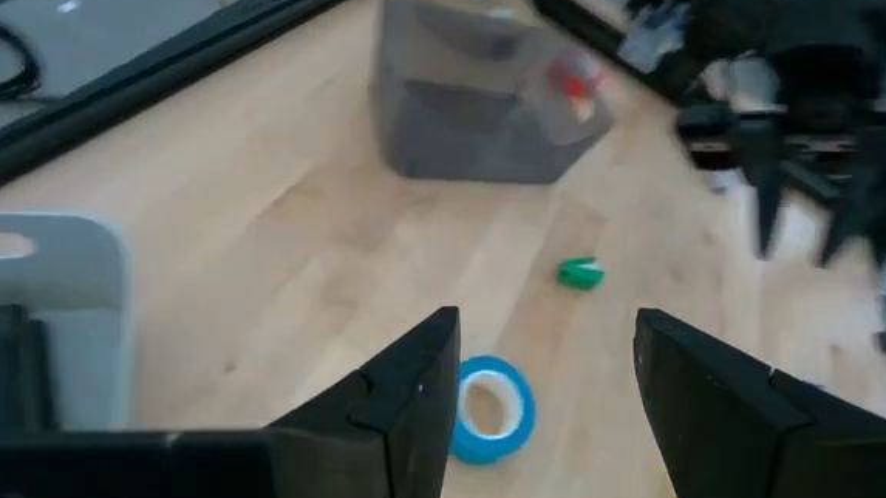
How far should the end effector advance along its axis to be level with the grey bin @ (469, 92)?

43.5 centimetres

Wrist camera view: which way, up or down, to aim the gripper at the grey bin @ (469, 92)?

Up

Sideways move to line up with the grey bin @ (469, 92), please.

Left by 4.1 centimetres

